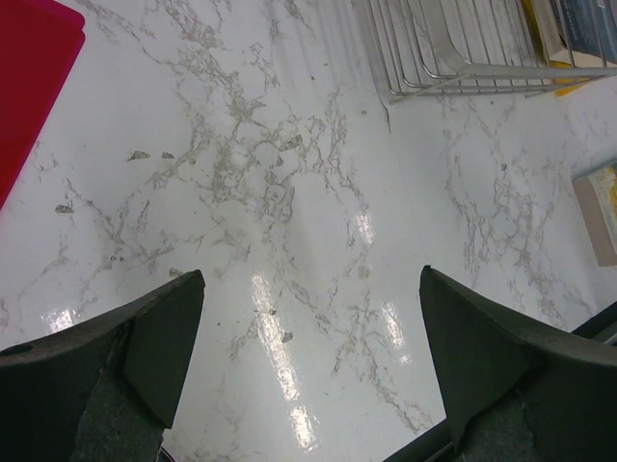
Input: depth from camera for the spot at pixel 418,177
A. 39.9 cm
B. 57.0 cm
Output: A. 39.9 cm
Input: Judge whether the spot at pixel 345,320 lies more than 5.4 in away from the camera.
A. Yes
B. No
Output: A. Yes
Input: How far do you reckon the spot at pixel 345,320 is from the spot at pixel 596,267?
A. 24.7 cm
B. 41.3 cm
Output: B. 41.3 cm
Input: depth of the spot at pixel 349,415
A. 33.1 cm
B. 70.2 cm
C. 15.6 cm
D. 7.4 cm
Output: A. 33.1 cm
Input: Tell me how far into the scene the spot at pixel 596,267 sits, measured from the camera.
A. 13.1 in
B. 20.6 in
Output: B. 20.6 in
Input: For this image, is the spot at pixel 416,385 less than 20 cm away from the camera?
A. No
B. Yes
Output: A. No
